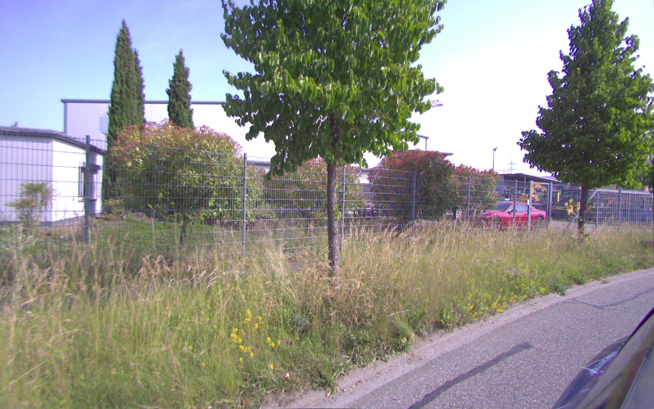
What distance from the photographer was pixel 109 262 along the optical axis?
538 cm

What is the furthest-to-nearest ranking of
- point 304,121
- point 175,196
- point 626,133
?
point 626,133
point 175,196
point 304,121

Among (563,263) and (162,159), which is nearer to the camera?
(162,159)

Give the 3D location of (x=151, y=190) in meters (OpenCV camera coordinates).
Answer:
(-3.01, -0.17, 5.94)

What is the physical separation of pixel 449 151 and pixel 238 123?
31269 mm

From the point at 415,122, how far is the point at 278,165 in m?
1.83

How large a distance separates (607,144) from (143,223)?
9.99 m

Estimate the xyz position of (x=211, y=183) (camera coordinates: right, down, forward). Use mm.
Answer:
(-2028, -299, 6139)

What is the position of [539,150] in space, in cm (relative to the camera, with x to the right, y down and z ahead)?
(579, -129, 905)

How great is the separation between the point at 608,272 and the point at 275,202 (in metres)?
7.47

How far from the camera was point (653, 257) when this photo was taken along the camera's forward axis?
828 cm

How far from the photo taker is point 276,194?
840 cm

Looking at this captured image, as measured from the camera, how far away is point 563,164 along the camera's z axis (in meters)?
9.07

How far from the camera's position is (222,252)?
22.7 ft

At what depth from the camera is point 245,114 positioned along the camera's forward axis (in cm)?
348

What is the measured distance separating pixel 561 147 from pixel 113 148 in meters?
10.2

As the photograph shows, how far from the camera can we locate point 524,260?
250 inches

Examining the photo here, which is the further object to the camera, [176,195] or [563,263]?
[176,195]

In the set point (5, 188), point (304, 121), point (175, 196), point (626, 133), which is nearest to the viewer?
point (304, 121)

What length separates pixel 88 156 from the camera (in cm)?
490

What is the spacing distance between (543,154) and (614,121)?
5.21ft

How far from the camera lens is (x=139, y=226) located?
5468mm

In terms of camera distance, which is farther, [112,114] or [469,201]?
[112,114]
